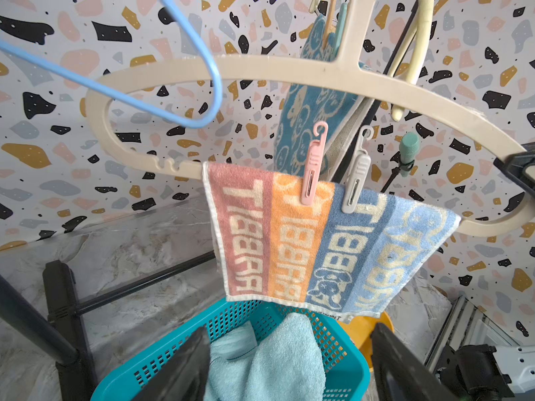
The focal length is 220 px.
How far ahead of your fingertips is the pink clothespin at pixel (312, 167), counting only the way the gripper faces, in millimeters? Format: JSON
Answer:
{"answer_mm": 144}
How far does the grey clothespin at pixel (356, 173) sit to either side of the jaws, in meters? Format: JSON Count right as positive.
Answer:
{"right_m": 0.064}
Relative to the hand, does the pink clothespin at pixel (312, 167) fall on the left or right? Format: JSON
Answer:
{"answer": "right"}
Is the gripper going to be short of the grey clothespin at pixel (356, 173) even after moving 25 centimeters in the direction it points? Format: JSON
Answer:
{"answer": false}
